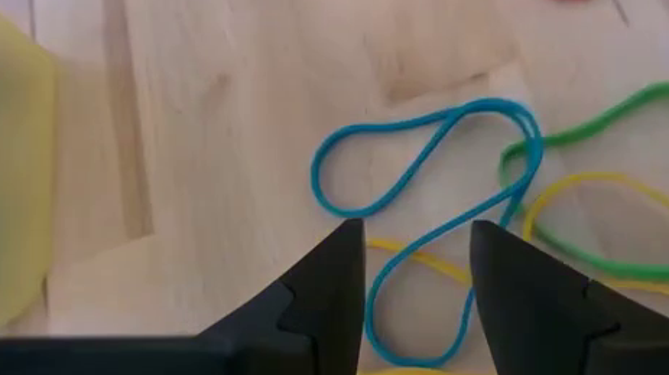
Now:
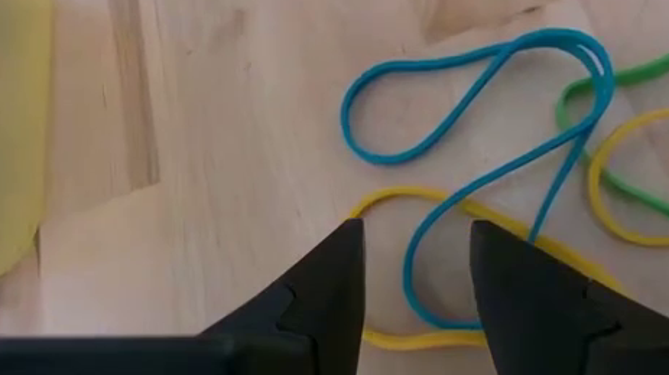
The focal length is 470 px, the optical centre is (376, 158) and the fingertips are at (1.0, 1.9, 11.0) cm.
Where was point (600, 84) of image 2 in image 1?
[531, 147]
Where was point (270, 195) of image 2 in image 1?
[250, 245]
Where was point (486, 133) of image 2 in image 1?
[437, 190]
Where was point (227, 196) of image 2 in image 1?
[212, 246]
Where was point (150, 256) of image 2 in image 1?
[146, 300]
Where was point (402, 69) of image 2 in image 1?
[367, 131]
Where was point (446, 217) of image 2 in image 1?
[401, 266]
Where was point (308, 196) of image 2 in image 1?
[282, 246]
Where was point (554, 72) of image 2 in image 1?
[494, 135]
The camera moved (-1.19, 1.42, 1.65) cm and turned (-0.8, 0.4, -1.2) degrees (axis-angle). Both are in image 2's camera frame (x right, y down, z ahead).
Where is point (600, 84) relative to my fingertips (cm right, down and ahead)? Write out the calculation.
Same point in image 1: (531, 147)
Lens distortion: small
Corrected for the turn = (531, 147) rotated by (0.8, -0.4, 1.2) degrees = (528, 144)
Parallax in x = 528 - 600 = -72 px
Pixels from centre = 528 - 376 = 152 px
Depth = (focal length * move right - pixels from centre * move ahead) / parallax = (470 * (-1.19) - 152 * 1.65) / (-72) = (-559.3 - 250.8) / (-72) = -810.1 / (-72) = 11.3 cm
Right of the camera = (x - centre x) * depth / focal length = (600 - 376) * 11.3 / 470 = 5.4 cm
Down from the camera = (y - centre y) * depth / focal length = (84 - 158) * 11.3 / 470 = -1.8 cm
Offset = (right, down, depth) - fingertips = (5.4, -1.8, 11.3) - (1.0, 1.9, 11.0) = (4.4, -3.7, 0.3) cm
Would closing now pinch that exact spot? no
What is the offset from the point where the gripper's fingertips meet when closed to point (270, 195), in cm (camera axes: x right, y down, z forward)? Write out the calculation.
Same point in image 1: (250, 245)
Lens distortion: small
Corrected for the turn = (250, 245) rotated by (0.8, -0.4, 1.2) degrees = (245, 236)
Parallax in y = 236 - 195 = 41 px
Pixels from centre = 236 - 158 = 78 px
Depth = (focal length * move down - pixels from centre * move ahead) / parallax = (470 * 1.42 - 78 * 1.65) / 41 = (667.4 - 128.7) / 41 = 538.7 / 41 = 13.1 cm
Right of the camera = (x - centre x) * depth / focal length = (270 - 376) * 13.1 / 470 = -3.0 cm
Down from the camera = (y - centre y) * depth / focal length = (195 - 158) * 13.1 / 470 = 1.0 cm
Offset = (right, down, depth) - fingertips = (-3.0, 1.0, 13.1) - (1.0, 1.9, 11.0) = (-4.0, -0.9, 2.1) cm
Would closing now pinch that exact spot? no
